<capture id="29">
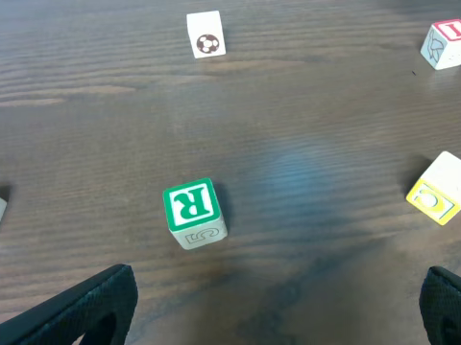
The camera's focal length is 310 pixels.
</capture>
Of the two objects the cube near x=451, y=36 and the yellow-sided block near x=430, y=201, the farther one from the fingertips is the cube.
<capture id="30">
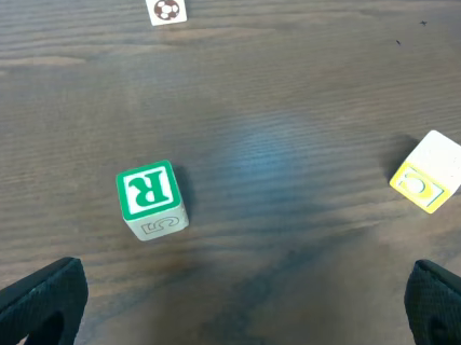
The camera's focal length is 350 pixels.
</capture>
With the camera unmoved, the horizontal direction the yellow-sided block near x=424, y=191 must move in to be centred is left.
